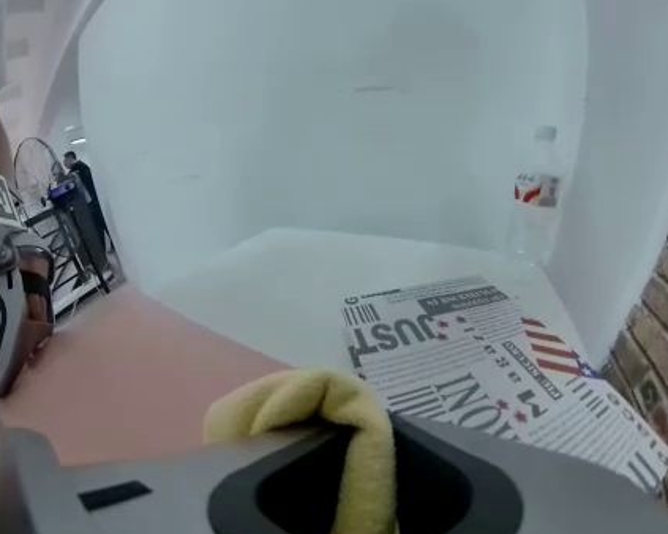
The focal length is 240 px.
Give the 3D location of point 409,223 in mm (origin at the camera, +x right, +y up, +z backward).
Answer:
(167, 100, -517)

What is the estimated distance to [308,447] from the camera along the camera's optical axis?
0.213ft

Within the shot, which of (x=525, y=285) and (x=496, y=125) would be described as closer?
(x=525, y=285)

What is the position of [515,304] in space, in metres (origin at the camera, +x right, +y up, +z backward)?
(0.177, -0.032, -0.192)

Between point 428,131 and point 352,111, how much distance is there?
0.585ft

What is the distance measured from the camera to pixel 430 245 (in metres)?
0.435

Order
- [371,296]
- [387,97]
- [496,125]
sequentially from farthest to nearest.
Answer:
[387,97] > [496,125] > [371,296]

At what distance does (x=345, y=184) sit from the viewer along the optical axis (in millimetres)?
570

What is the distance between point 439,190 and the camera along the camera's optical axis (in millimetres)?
466

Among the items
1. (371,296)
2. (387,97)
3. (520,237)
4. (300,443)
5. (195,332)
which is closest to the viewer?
(300,443)

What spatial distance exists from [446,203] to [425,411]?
45.4 centimetres

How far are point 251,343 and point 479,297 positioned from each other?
9.34 inches

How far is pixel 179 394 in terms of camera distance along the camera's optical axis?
4.52 inches

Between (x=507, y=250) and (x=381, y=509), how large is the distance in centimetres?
42.3

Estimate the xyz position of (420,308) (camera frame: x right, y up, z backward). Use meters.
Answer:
(0.077, -0.037, -0.201)

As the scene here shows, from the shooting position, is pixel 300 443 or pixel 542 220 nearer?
pixel 300 443

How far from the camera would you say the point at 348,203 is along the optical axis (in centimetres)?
57.8

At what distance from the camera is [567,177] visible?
0.817 ft

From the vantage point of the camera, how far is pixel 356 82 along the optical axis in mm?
479

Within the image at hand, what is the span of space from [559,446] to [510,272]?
0.994 feet

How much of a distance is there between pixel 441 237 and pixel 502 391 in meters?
0.417

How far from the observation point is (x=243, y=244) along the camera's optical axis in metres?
0.541
